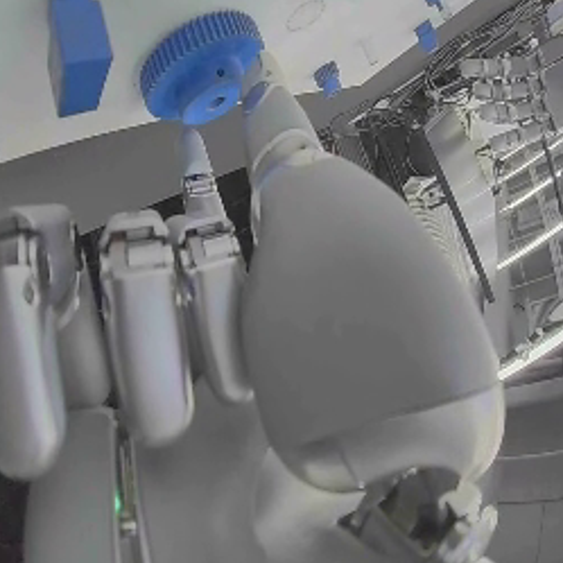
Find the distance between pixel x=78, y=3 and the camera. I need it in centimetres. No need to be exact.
Pixel x=78, y=3 is at a depth of 5 centimetres.
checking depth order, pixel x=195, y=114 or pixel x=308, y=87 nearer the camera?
Of pixel x=195, y=114 and pixel x=308, y=87, the lower depth value goes to pixel x=195, y=114.
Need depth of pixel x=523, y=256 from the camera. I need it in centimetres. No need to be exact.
The range from the camera to pixel x=523, y=256 is 377 centimetres.
